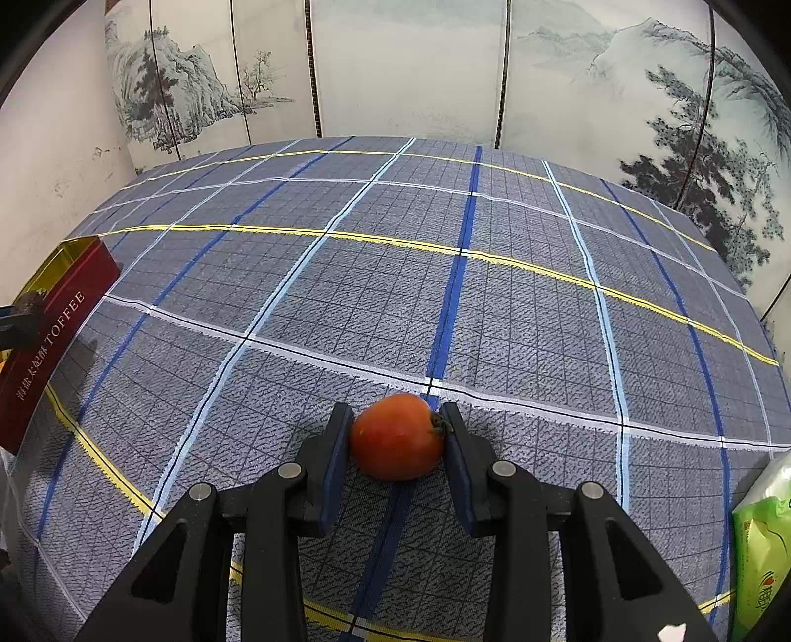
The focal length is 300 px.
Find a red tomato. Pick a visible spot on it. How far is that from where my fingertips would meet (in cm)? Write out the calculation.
Where the fingertips would meet: at (395, 418), depth ≈ 12.9 cm
Red tomato: at (396, 440), depth ≈ 9.3 cm
Ahead = object depth - fingertip depth = 9.3 - 12.9 = -3.6 cm
Right of the fingertips ≈ 0.0 cm
Down from the fingertips ≈ -0.3 cm
Straight-line distance = sqrt(ahead^2 + right^2 + down^2) = sqrt((-3.6)^2 + 0.0^2 + (-0.3)^2) = 3.6 cm
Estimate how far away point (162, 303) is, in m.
0.180
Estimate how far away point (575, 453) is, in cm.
11.2
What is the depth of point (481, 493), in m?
0.068
